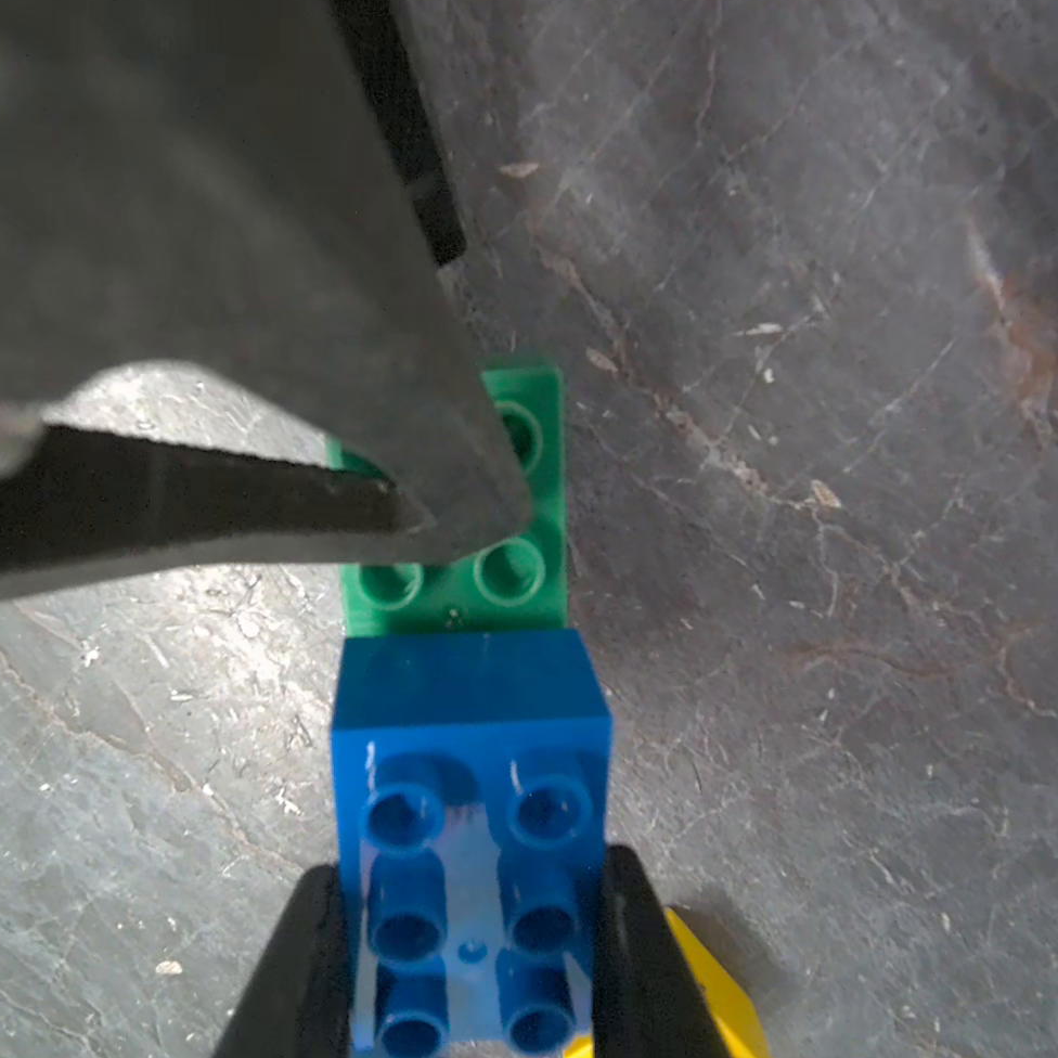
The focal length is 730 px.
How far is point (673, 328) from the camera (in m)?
0.127
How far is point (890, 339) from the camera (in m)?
0.126
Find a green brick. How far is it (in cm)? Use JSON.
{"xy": [507, 586], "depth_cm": 9.9}
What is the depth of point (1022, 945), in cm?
15.8
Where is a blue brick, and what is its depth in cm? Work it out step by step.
Pixel: (472, 722)
Endpoints: (339, 850), (602, 841)
Apparent size = sqrt((602 - 339)^2 + (850 - 841)^2) = 263 px
Real size: about 3.1 cm
Depth = focal length * real size / apparent size = 730 * 3.1 / 263 = 8.6 cm
